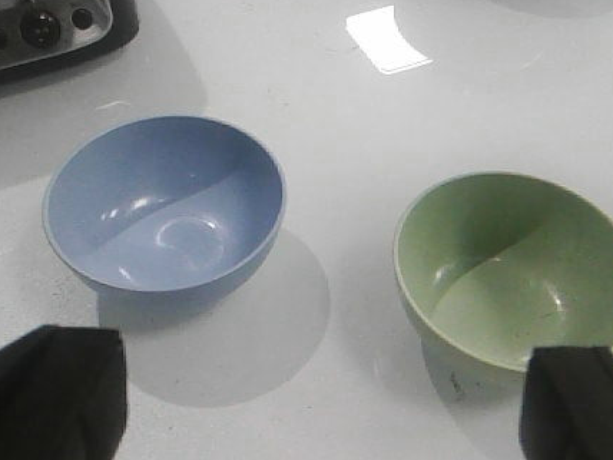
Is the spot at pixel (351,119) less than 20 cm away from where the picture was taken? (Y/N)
N

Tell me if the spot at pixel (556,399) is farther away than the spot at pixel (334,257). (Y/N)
N

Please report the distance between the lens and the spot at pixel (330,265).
44.4 cm

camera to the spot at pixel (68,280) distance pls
43.8 cm

